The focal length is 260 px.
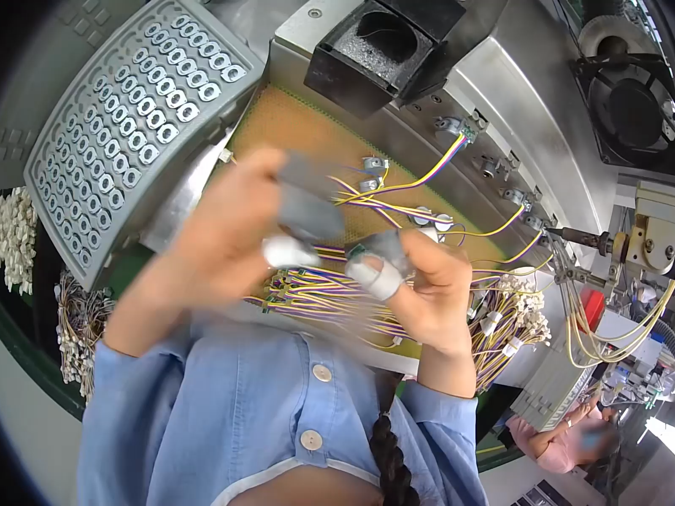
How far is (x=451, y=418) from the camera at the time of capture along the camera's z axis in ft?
0.74

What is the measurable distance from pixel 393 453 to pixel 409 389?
13.7 cm

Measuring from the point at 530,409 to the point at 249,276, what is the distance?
108.1 centimetres

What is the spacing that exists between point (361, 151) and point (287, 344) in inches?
8.85

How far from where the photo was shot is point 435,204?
33.3 centimetres

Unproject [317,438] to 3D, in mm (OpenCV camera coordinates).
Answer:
(-20, 147, 166)

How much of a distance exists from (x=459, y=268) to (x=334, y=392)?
14.2cm

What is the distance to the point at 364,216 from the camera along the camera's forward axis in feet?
1.06

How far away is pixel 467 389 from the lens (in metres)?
0.26

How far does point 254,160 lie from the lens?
4.99 inches

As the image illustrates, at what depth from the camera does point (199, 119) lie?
0.795 ft

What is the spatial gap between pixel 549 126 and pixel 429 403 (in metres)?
0.30

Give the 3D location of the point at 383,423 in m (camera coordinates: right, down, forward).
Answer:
(0.037, 0.152, 0.191)

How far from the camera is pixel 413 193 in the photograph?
32.5 cm

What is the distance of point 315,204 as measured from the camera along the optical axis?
115 millimetres

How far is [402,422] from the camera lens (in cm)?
20.5

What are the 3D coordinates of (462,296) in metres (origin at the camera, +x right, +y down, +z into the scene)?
(0.081, 0.028, 0.152)
